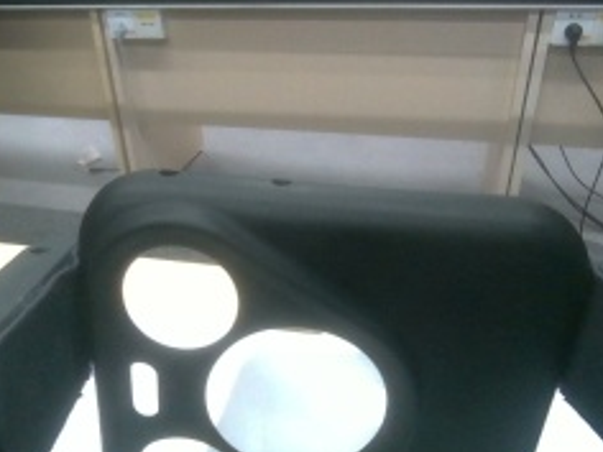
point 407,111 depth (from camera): 5 feet
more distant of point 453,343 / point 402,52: point 402,52
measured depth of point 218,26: 5 feet
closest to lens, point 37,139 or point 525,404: point 525,404
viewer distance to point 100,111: 6 feet
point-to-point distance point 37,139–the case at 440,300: 9 feet
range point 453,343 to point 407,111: 5 feet
